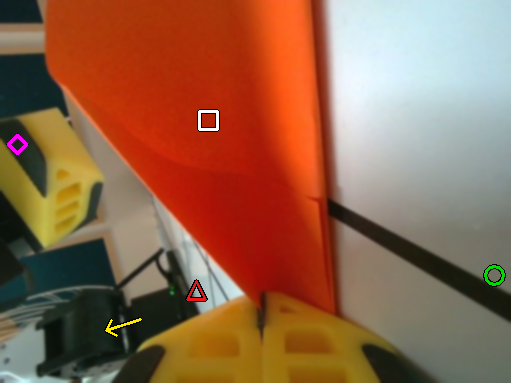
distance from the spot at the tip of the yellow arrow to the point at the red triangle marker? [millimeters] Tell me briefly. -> About 112 mm.
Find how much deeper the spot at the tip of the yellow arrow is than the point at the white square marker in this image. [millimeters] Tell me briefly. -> by 258 mm
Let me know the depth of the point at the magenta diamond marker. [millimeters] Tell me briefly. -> It's roughly 104 mm from the lens.
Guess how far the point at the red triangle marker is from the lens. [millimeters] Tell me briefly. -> Approximately 324 mm.
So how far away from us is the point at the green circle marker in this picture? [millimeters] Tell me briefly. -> About 41 mm from the camera.
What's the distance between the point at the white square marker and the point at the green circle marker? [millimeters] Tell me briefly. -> Somewhere around 64 mm.
